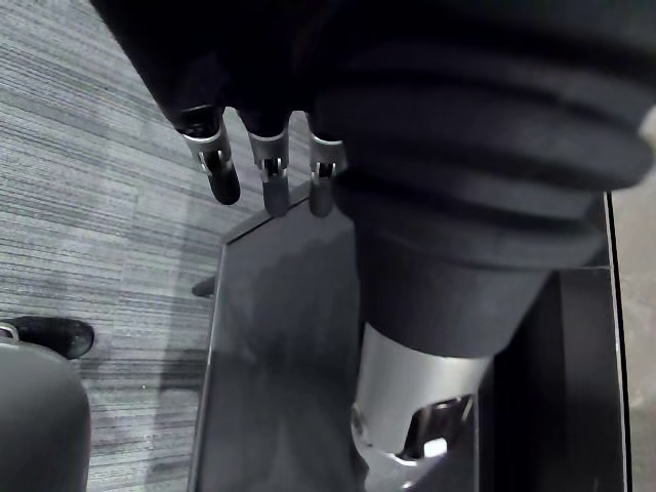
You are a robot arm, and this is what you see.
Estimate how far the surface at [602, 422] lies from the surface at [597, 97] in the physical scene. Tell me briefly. Approximately 9 cm.
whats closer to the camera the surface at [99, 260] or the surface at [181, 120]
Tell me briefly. The surface at [181, 120] is closer.
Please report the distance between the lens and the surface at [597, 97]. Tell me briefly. About 4 cm.
